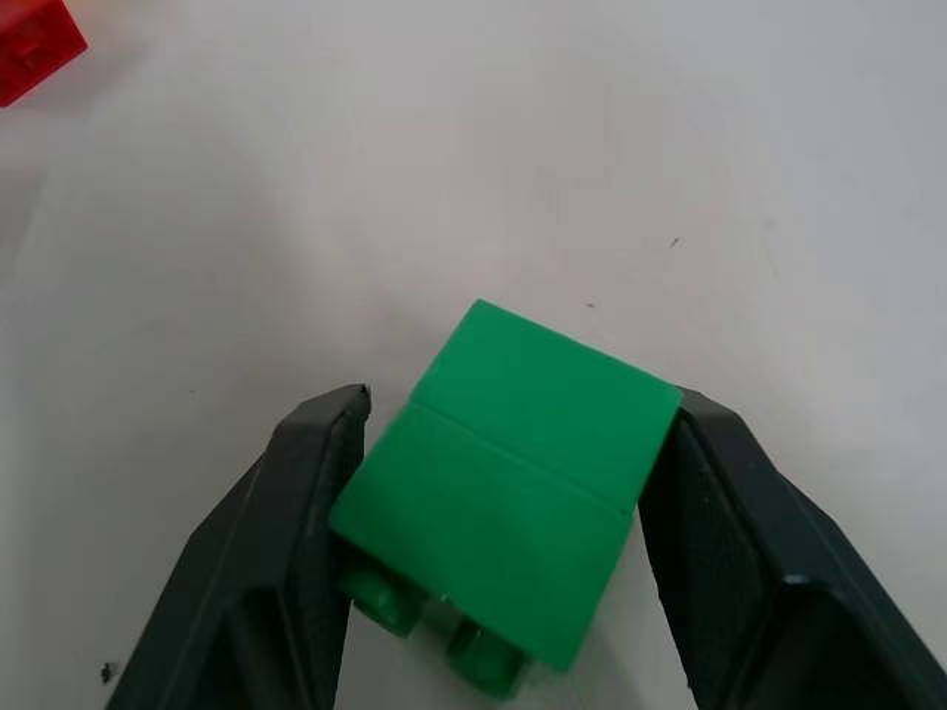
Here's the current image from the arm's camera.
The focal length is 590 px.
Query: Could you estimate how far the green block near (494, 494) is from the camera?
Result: 0.073 metres
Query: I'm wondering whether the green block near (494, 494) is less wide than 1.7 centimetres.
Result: no
